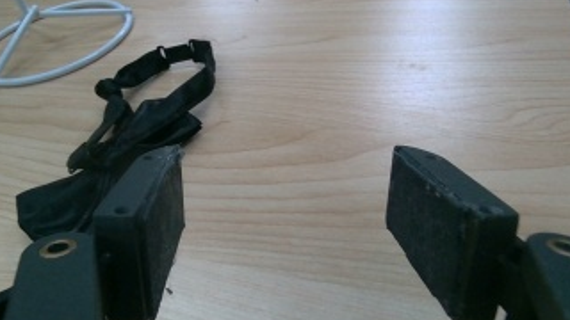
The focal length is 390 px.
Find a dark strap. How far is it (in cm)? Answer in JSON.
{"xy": [57, 203], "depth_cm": 17.7}
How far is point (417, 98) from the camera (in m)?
0.211
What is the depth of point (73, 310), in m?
0.053
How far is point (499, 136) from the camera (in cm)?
18.3
